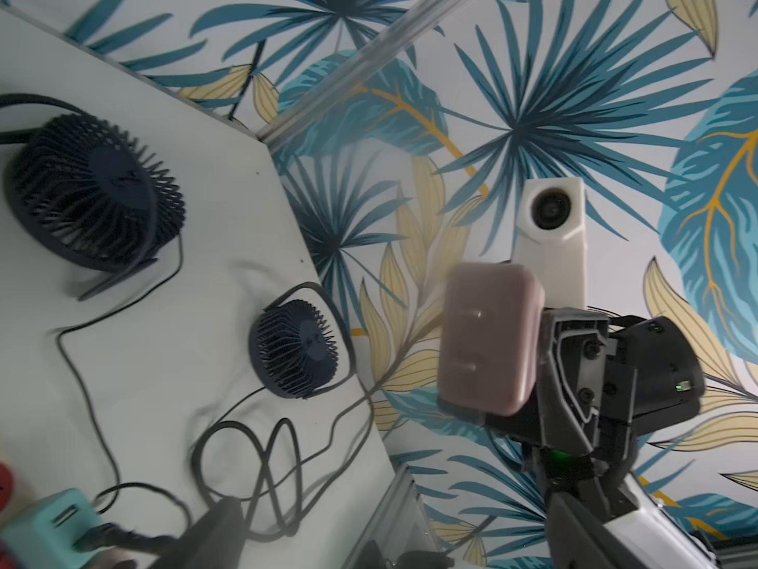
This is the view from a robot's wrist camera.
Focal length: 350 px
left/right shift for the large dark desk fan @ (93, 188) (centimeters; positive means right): -27
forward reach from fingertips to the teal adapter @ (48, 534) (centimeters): 6
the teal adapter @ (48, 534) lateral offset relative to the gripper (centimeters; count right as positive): -20
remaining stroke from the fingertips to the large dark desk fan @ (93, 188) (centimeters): 26
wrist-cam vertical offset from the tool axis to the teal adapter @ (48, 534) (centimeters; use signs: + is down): 11
